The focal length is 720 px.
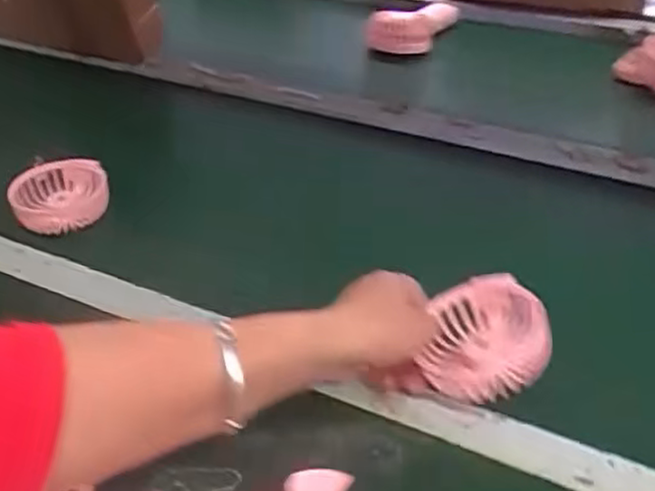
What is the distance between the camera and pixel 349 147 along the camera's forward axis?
847mm

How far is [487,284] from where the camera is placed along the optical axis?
1.701 feet

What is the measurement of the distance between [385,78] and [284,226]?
24.8cm

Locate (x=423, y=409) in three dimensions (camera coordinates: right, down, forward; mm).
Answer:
(66, 112, 493)

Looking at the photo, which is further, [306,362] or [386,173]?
[386,173]

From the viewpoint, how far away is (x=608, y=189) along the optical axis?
2.463ft

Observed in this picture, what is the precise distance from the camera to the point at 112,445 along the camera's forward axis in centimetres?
35.6

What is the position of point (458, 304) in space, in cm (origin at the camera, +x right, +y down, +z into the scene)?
(9.5, 4.3, 52.2)

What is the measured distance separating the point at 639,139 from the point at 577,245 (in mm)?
214

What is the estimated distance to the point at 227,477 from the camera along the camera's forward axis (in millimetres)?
454

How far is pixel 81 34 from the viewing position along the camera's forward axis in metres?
0.87

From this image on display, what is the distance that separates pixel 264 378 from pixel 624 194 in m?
0.50

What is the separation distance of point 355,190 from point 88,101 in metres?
0.40

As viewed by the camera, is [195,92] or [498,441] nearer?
[498,441]

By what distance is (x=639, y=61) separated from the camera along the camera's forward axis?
0.90 m

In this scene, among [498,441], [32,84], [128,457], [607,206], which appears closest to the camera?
[128,457]

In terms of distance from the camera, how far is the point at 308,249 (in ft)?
3.23

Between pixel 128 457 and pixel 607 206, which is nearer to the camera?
pixel 128 457

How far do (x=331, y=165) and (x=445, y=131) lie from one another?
0.495ft

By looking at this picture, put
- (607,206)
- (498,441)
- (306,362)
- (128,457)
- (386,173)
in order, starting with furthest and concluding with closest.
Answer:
(386,173)
(607,206)
(498,441)
(306,362)
(128,457)

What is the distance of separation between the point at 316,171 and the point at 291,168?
0.04 m

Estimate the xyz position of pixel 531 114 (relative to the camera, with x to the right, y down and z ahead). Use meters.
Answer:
(0.270, -0.173, 0.954)

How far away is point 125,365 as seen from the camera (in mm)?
356
